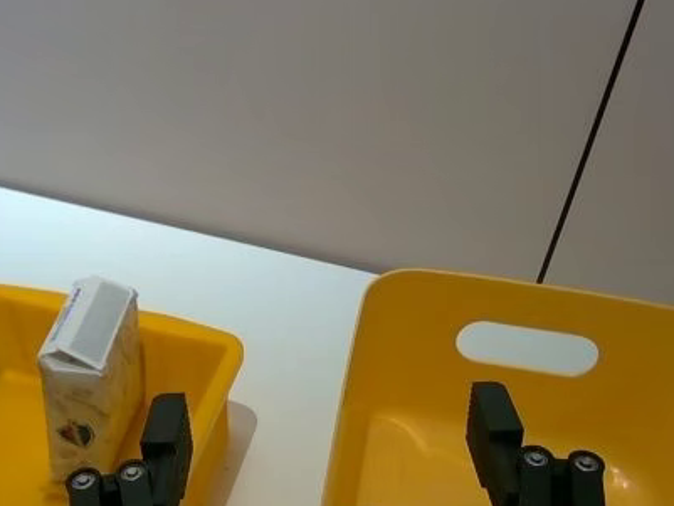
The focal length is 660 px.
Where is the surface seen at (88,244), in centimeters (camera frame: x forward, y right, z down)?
(55.3, -21.1, -0.7)

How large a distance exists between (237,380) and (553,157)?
10.75 inches

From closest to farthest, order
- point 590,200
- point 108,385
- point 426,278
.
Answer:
1. point 108,385
2. point 426,278
3. point 590,200

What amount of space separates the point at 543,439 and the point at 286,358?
0.182m

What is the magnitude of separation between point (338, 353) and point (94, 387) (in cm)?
20.5

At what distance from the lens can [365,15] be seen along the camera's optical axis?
1.497 feet

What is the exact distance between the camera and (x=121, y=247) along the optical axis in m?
0.553

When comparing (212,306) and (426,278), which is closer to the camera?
(426,278)

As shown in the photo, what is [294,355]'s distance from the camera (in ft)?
1.554

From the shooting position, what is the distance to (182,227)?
1.954 feet

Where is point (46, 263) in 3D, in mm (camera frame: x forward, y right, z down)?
(530, -239, 8)

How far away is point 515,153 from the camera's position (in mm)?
488

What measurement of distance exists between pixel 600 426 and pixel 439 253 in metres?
0.193

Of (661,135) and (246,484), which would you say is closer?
(246,484)

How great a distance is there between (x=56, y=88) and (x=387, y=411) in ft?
1.230

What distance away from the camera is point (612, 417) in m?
0.409

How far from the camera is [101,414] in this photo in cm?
32.8

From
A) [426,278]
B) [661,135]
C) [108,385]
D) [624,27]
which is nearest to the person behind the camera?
[108,385]

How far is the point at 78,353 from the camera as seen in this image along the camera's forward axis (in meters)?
0.307

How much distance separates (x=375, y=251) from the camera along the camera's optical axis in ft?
1.852

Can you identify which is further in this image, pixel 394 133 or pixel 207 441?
pixel 394 133

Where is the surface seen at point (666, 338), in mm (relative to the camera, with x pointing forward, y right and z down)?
(375, 184, 48)

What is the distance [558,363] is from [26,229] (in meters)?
0.450
